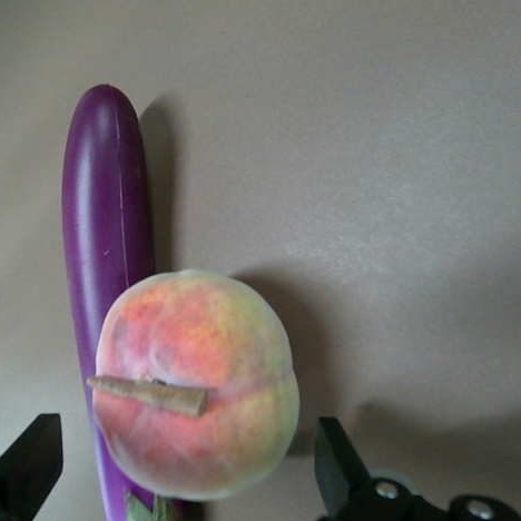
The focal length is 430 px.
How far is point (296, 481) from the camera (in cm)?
18.7
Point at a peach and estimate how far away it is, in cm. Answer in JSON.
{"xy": [194, 331], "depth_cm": 14.4}
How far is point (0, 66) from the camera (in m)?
0.304
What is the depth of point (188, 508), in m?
0.217
